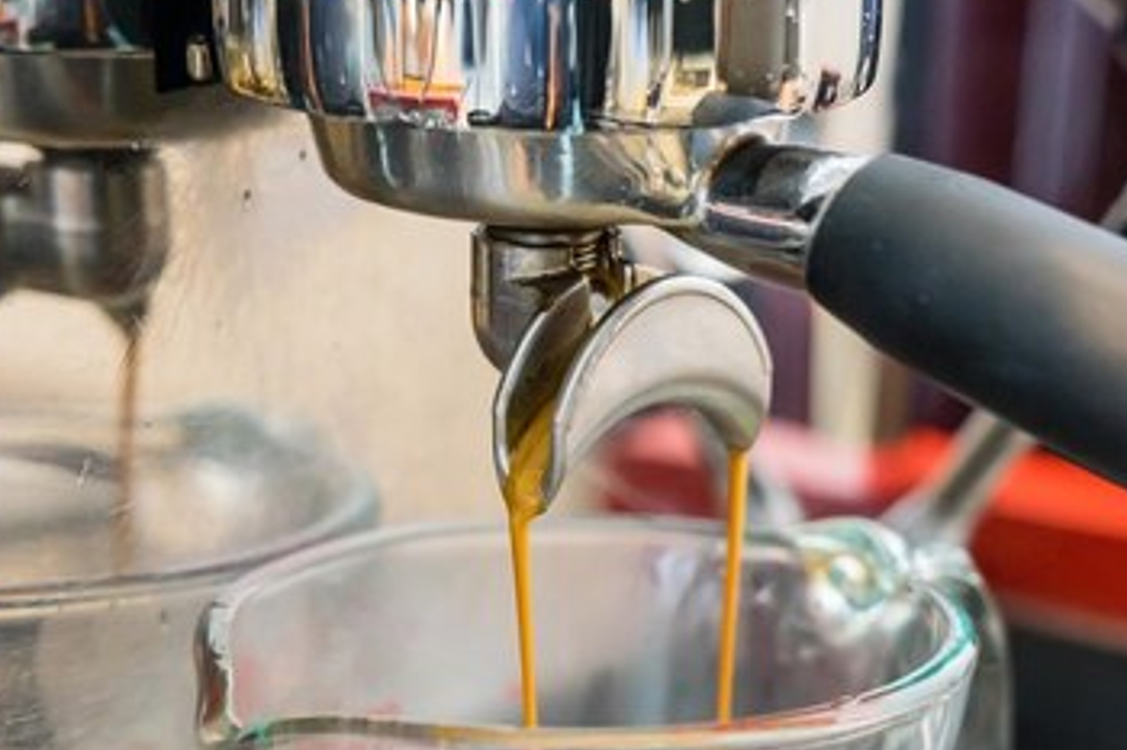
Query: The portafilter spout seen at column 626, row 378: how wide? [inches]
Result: Something like 1.3 in.
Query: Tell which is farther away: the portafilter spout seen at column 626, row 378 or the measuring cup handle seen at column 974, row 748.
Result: It's the measuring cup handle.
